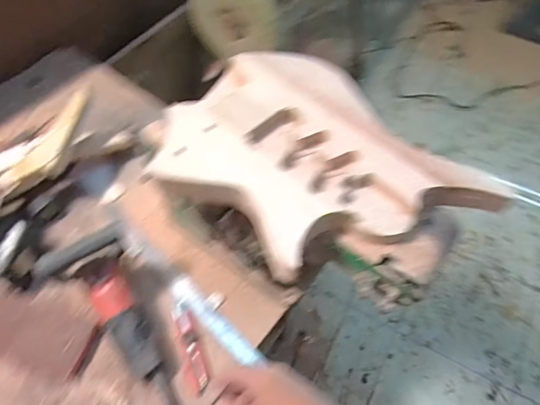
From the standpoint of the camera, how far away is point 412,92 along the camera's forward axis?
2.00 meters

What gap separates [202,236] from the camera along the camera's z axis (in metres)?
0.76

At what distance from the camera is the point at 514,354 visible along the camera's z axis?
1341mm

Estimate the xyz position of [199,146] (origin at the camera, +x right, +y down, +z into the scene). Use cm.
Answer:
(-8.9, -7.1, 50.8)

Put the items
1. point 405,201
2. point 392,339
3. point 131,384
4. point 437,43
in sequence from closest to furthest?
point 405,201
point 131,384
point 392,339
point 437,43

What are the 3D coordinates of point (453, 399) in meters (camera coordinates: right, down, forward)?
(0.578, 0.619, 1.277)

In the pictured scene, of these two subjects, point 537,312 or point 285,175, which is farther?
point 537,312

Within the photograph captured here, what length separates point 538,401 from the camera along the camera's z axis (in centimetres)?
126.6

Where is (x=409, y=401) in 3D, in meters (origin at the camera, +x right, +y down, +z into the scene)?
(0.440, 0.628, 1.281)

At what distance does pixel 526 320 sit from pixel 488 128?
82.6cm

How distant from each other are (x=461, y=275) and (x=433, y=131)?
2.261ft

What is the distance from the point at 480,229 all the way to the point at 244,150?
140.6cm

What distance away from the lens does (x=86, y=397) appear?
630 mm

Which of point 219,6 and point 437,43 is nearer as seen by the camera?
point 219,6

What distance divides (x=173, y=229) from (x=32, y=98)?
1.740ft

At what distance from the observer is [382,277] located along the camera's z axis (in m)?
0.47

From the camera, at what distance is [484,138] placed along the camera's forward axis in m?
1.78

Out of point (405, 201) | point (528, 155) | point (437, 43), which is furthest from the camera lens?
point (437, 43)

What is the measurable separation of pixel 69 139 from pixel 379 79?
167.0 centimetres

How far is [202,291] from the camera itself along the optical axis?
2.392 feet

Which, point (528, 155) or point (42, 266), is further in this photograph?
point (528, 155)

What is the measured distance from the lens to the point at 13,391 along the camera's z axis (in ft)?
2.08

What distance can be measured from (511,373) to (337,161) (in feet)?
4.03
